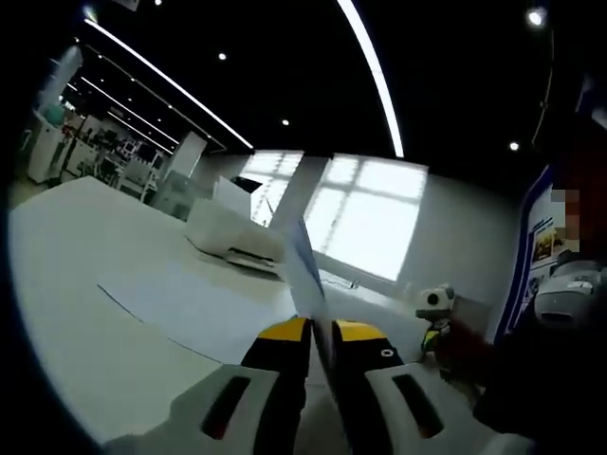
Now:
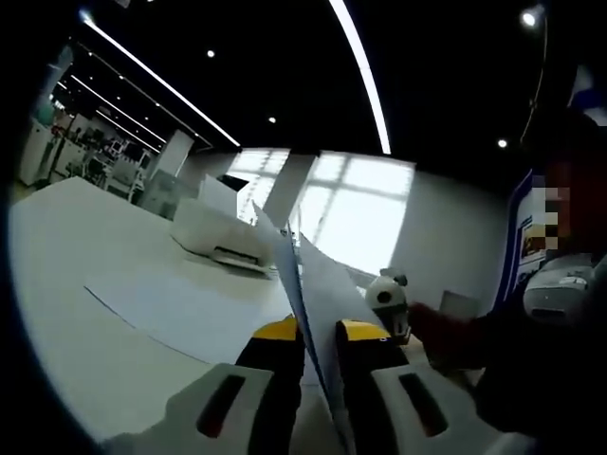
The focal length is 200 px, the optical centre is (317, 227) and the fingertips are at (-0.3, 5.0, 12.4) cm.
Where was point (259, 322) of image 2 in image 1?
[265, 323]
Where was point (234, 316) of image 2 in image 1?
[247, 316]
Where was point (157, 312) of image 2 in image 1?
[171, 312]
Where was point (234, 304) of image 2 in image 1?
[247, 305]
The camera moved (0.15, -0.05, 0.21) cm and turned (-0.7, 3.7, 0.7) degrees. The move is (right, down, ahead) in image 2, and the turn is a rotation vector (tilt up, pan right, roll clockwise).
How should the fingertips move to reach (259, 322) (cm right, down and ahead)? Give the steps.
In image 1: (265, 323)
Lens distortion: too large to triangulate
Depth: about 28.4 cm
Right of the camera: about -9.3 cm
Down from the camera: about 15.3 cm
Offset = (right, down, depth) - fingertips = (-9.3, 15.3, 28.4) - (-0.3, 5.0, 12.4) = (-9.0, 10.3, 16.0) cm
If I closed now, would that point be between the fingertips? no
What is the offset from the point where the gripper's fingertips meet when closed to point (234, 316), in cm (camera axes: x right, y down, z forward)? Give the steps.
In image 1: (247, 316)
Lens distortion: too large to triangulate
Depth: about 26.5 cm
Right of the camera: about -12.6 cm
Down from the camera: about 13.6 cm
Offset = (right, down, depth) - fingertips = (-12.6, 13.6, 26.5) - (-0.3, 5.0, 12.4) = (-12.3, 8.6, 14.1) cm
If I closed now, would that point be between the fingertips? no
